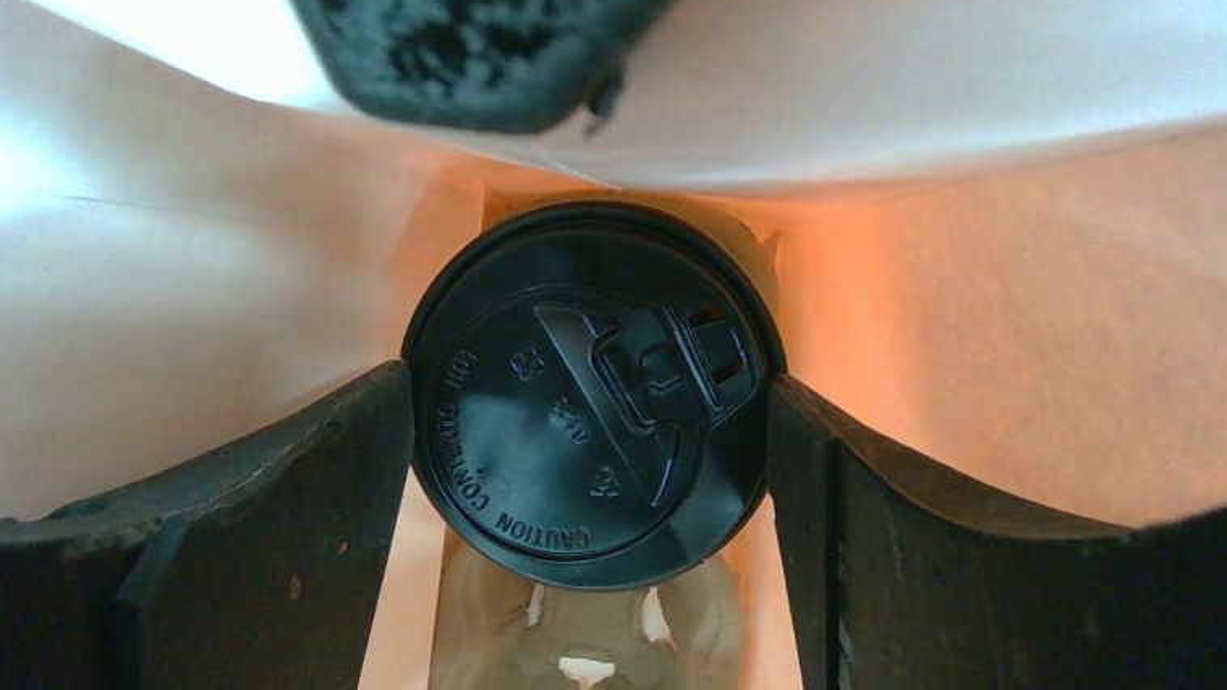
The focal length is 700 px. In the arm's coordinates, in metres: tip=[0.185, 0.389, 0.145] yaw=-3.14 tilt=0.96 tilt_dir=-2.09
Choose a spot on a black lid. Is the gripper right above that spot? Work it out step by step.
Black lid: pixel (590, 349)
Going straight down, the gripper lands at: (587, 381)
Gap right in the image ~ -0.002 m
Gap up in the image ~ 0.008 m
Image right, in the arm's axes = (cos(yaw), sin(yaw)) = (cos(-3.14), sin(-3.14)) = (-1.000, -0.002)
Image up, in the arm's axes = (-sin(yaw), cos(yaw)) = (0.002, -1.000)
Move = gap right * image right + gap up * image up = -0.002 * (-1.000, -0.002) + 0.008 * (0.002, -1.000) = (0.002, -0.008) m
Target = tip + move = (0.185, 0.389) + (0.002, -0.008) = (0.187, 0.381) m
Length of the move = sqrt(0.002**2 + (-0.008)**2) = 0.008 m
Lined up (within 0.02 m)? 0.008 < 0.02, so yes
